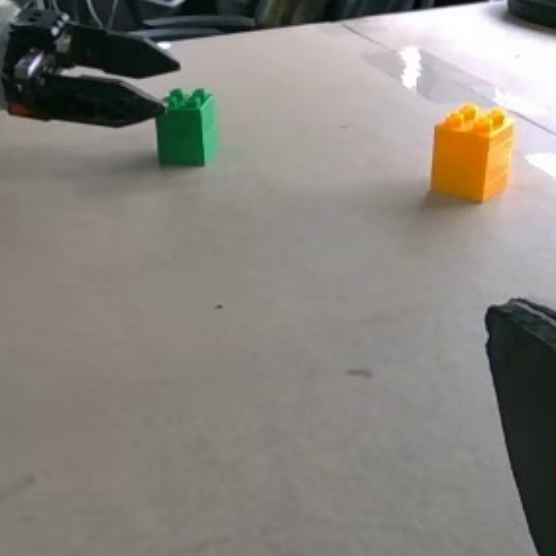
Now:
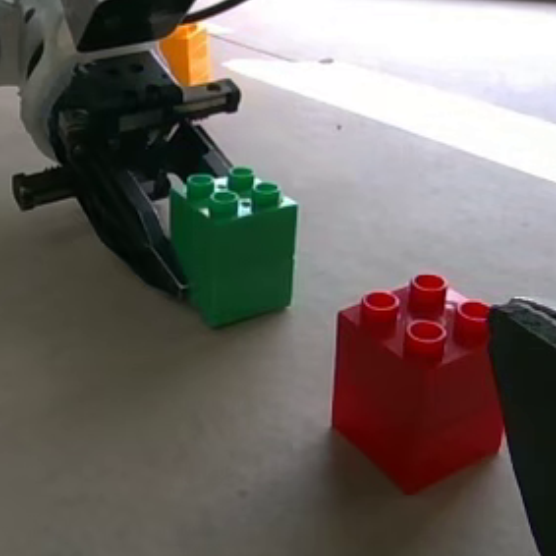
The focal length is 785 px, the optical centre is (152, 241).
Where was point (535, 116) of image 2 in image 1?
out of view
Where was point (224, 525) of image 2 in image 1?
out of view
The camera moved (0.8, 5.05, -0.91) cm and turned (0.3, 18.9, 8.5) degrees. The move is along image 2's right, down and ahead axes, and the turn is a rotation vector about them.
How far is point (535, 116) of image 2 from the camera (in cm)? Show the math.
Match in image 1: out of view, so can't triangulate
Depth ~ 39.5 cm
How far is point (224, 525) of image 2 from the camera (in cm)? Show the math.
Match in image 1: out of view, so can't triangulate
Depth ~ 18.3 cm
